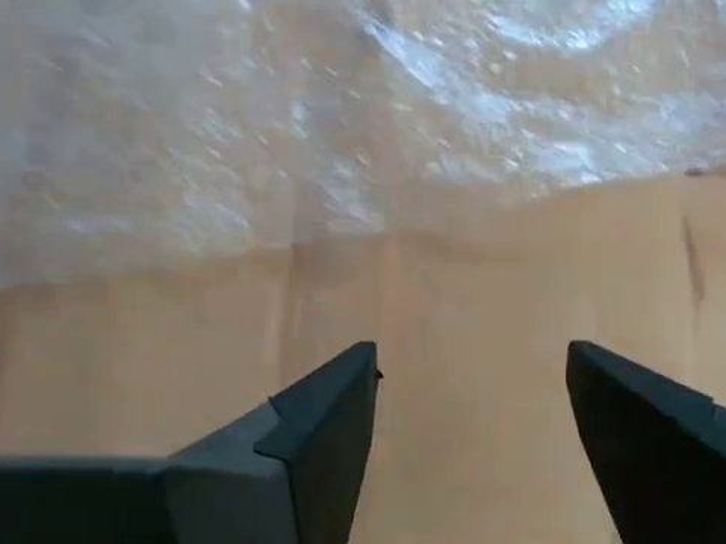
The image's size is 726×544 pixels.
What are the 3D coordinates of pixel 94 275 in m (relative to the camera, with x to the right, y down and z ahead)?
(-0.100, 0.001, 0.193)

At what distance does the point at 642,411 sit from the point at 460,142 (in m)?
0.166

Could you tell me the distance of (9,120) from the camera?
0.694ft

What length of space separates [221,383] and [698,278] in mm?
200

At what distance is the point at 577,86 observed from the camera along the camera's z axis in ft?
0.732

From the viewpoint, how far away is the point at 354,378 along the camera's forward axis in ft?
0.271

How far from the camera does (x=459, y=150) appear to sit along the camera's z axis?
0.212 m

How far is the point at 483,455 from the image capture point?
0.177 metres

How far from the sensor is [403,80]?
0.726 feet

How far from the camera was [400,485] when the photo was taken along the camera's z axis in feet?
0.569

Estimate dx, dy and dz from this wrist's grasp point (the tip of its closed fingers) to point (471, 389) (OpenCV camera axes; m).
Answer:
(0.020, 0.025, 0.076)

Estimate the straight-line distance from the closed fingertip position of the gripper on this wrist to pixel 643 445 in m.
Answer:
0.049

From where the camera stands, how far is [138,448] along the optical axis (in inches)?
6.93

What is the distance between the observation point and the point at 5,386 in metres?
0.182

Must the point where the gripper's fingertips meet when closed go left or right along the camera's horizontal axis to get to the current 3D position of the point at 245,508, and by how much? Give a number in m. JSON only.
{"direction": "left", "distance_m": 0.031}

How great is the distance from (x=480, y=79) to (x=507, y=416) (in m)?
0.150

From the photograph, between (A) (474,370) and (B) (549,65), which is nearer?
(A) (474,370)

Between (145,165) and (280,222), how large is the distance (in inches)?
2.34

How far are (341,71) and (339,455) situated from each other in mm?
190

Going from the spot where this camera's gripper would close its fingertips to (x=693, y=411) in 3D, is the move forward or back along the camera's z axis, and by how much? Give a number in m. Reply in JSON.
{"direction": "back", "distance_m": 0.043}

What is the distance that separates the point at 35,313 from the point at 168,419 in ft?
0.207

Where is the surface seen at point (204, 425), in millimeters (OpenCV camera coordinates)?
(-55, 54, 179)

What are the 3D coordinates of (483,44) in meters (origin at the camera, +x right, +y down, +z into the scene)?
(0.058, -0.108, 0.229)
